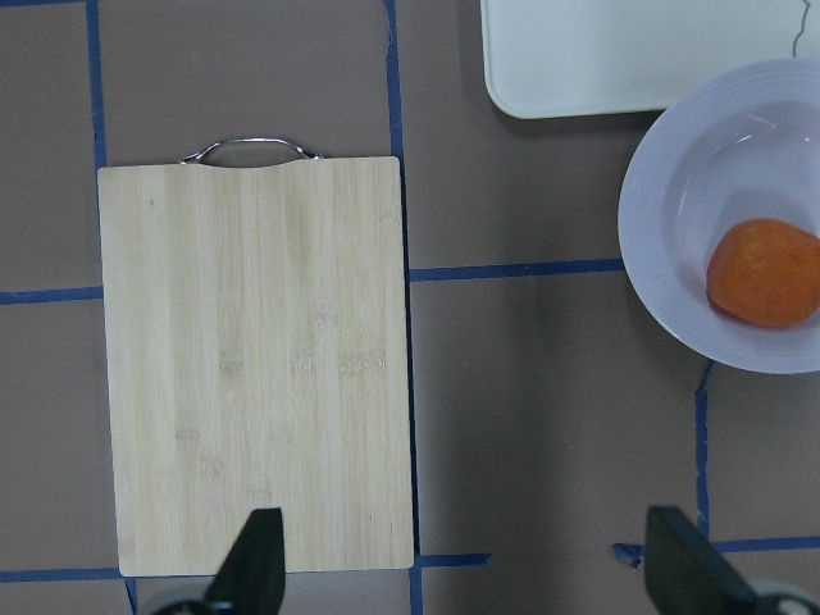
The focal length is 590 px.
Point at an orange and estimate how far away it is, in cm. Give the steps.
Location: (764, 265)
Opposite edges: (763, 218), (763, 326)
Apparent size = 326 - 218 = 108 px
Real size ≈ 8.1 cm
Distance from the camera = focal length × real size / apparent size = 590 × 8.1 / 108 = 44.2 cm
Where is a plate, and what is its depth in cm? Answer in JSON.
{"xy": [730, 156], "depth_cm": 45.4}
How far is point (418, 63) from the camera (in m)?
0.477
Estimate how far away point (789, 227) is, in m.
0.440
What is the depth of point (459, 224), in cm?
48.2
